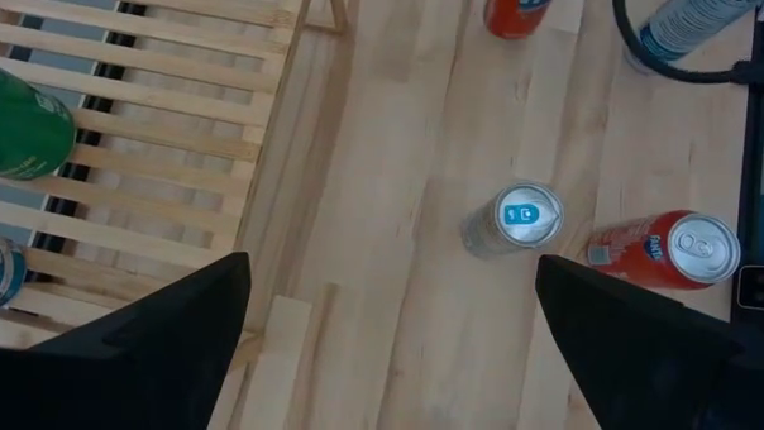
If the green aluminium can near (17,124) were picked up and set down at the slim can near (672,251), it would have traveled across the image to the right.
Toward the slim can near (672,251), the green aluminium can near (17,124) must move in the image in this vertical direction: down.
